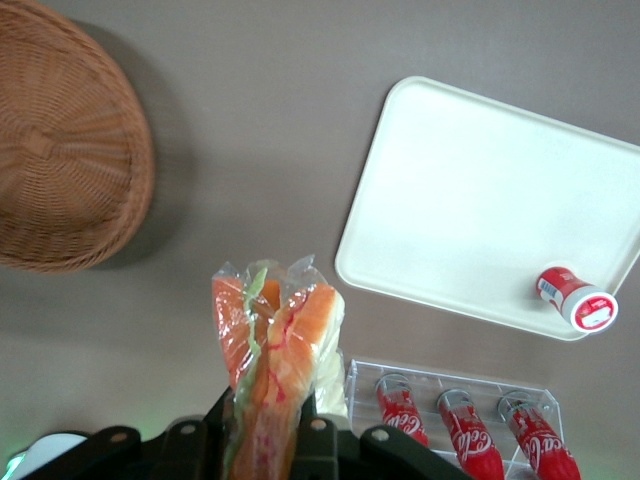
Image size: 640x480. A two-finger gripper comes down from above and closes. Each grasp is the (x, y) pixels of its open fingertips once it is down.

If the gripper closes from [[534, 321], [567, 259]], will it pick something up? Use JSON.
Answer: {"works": false, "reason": "slips"}

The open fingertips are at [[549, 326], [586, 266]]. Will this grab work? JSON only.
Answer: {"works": true}

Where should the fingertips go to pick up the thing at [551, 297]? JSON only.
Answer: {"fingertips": [[554, 322], [600, 278]]}

